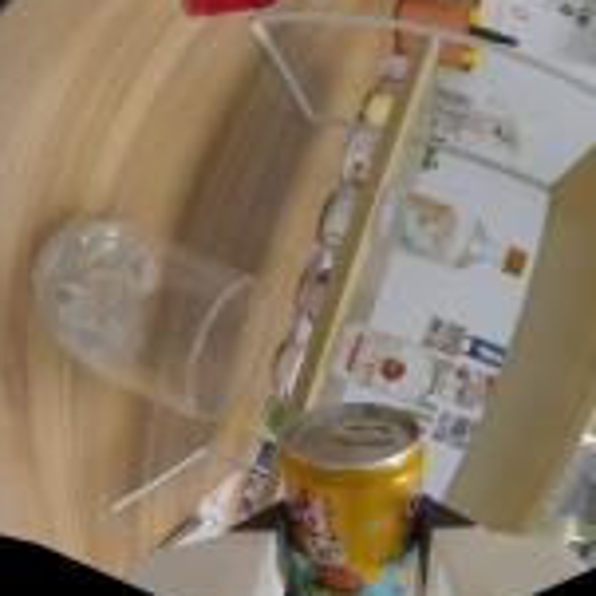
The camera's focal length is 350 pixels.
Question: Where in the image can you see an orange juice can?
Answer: (x=353, y=507)

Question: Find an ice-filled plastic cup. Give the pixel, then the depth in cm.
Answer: (x=148, y=313), 11.6 centimetres

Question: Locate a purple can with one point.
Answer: purple can not visible

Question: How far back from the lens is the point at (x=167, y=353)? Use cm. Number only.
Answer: 11.2

